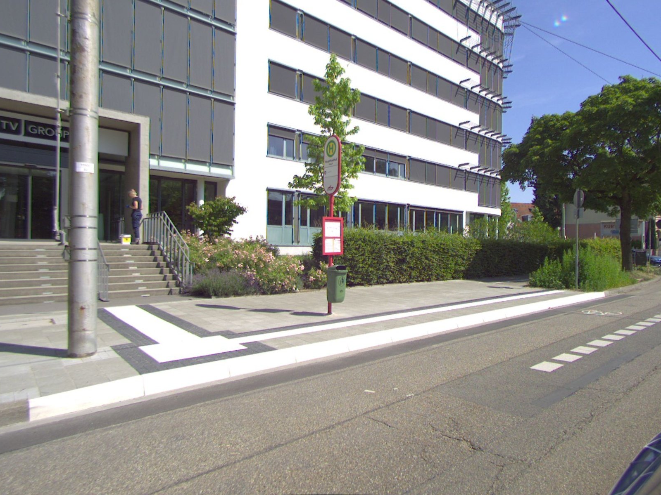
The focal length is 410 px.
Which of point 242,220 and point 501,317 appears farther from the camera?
point 242,220

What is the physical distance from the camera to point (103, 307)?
845 cm

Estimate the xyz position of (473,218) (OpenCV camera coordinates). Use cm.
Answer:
(1044, -201, 2998)

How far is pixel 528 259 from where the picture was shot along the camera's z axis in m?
21.0

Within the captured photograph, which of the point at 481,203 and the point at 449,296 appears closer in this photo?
the point at 449,296

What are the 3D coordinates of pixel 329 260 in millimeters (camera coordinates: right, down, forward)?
(-23, 388, 12627)

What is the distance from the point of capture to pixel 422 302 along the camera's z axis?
33.3ft

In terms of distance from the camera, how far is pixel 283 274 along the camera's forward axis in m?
11.7

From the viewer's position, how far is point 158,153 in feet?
53.7

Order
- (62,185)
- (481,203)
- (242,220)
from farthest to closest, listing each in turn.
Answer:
(481,203) → (242,220) → (62,185)

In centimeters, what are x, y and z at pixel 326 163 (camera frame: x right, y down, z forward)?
(-12, -266, 1348)

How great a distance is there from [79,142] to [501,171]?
20560 millimetres

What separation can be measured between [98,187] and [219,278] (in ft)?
36.2

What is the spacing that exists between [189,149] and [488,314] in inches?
534

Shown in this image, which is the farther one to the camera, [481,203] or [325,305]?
[481,203]

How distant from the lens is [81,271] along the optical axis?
10296 mm

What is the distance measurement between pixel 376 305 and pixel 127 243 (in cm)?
806

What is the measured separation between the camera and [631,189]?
799 inches

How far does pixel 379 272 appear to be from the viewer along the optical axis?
14059 mm

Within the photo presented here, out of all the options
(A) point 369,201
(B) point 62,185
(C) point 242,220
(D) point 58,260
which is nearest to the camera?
(D) point 58,260

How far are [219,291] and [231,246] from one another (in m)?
3.39

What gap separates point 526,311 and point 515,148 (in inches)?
551

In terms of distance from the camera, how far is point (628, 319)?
348 inches
